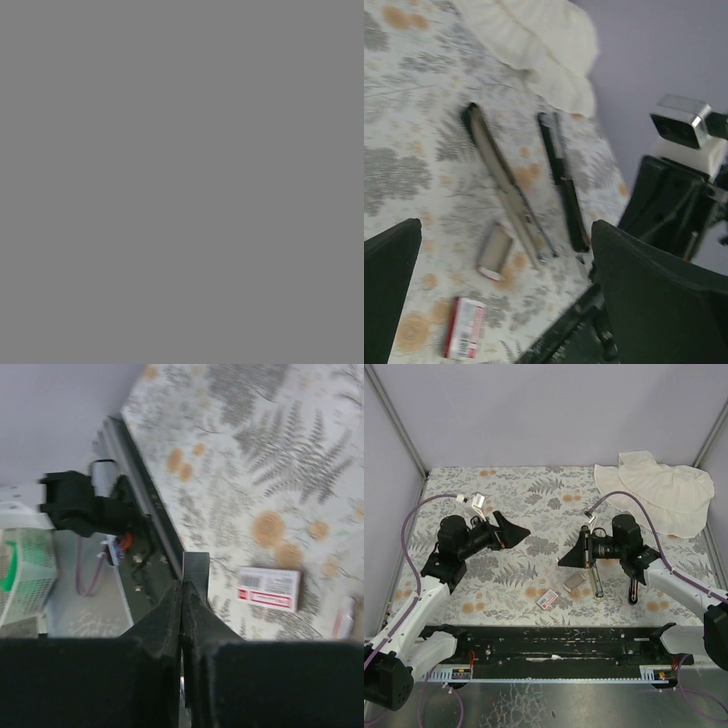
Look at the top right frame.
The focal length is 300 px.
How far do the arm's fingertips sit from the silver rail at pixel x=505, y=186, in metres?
Looks like 0.309 metres.

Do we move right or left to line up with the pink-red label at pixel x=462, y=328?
Left, that's it.

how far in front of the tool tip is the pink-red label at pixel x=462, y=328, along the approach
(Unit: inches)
Approx. 0.5 inches.

